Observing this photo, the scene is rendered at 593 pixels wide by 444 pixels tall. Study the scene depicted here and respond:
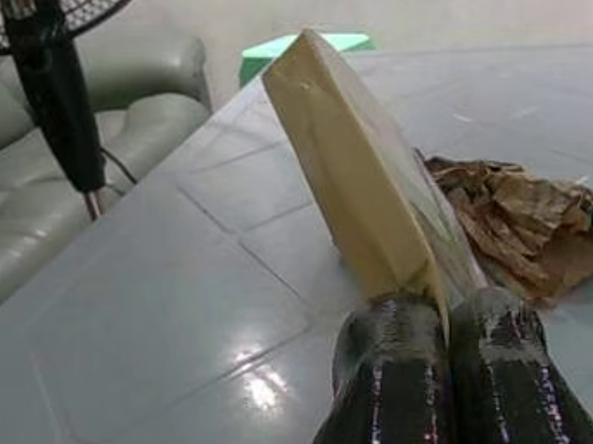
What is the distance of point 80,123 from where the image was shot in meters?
0.81

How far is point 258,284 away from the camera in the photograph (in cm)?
34.6

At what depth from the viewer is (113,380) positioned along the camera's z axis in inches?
11.40

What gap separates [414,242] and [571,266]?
8.37 inches

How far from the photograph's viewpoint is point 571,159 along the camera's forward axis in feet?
1.45

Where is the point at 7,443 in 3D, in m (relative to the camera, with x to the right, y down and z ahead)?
(-0.104, 0.081, 0.264)

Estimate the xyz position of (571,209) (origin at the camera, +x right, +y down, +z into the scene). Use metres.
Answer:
(0.122, -0.005, 0.301)

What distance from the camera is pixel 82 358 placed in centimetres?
30.8

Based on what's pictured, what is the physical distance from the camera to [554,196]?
308mm

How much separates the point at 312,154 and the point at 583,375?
162 millimetres

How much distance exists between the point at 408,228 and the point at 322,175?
0.085ft

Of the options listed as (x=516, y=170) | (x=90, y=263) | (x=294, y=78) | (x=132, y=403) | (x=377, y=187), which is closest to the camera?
(x=377, y=187)

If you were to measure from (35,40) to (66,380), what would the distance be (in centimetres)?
53.5

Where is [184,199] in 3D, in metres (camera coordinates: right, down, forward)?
(-0.070, -0.013, 0.464)

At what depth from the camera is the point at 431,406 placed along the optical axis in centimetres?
6.8

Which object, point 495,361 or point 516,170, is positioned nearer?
point 495,361

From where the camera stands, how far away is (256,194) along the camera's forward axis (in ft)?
1.49

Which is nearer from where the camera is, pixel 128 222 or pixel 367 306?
pixel 367 306

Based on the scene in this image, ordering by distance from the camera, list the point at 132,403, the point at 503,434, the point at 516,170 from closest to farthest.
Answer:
the point at 503,434 → the point at 132,403 → the point at 516,170

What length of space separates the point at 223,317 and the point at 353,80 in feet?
0.62

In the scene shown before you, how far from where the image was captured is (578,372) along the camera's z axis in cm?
24.8

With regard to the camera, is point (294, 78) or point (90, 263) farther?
point (90, 263)

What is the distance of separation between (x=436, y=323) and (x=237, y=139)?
0.48 m
